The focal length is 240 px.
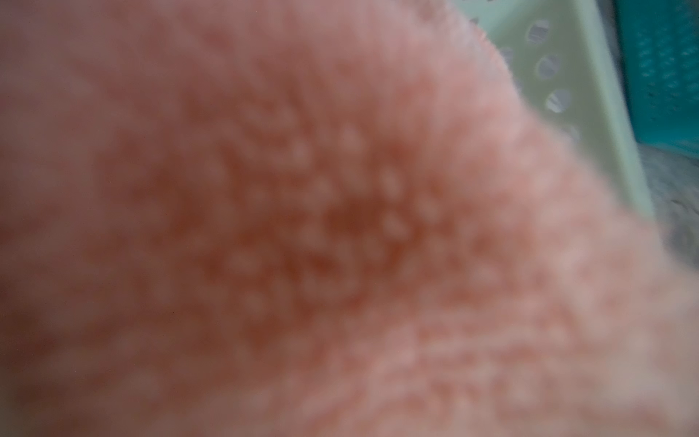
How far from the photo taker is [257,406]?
2.15 inches

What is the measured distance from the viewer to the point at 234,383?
0.049 m

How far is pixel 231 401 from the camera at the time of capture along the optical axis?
43 millimetres

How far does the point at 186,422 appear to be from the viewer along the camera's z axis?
0.174 feet

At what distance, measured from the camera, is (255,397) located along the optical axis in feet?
0.181

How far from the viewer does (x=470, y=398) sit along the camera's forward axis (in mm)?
46
